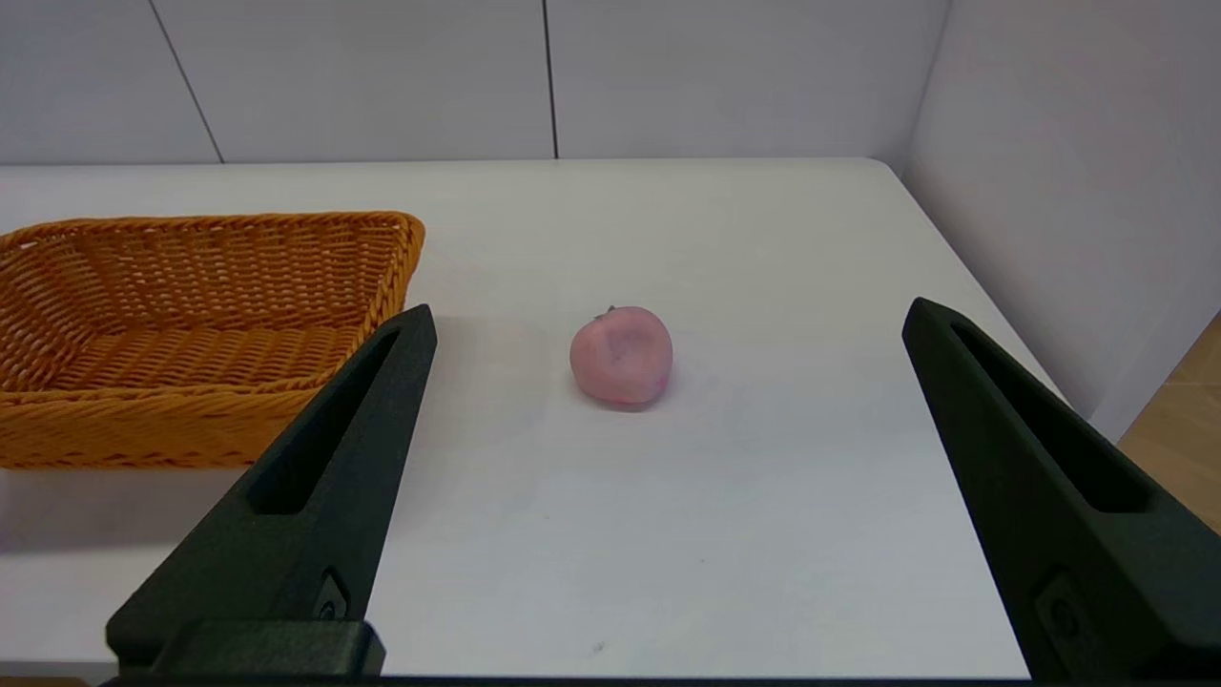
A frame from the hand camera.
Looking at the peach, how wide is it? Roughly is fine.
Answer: 6 cm
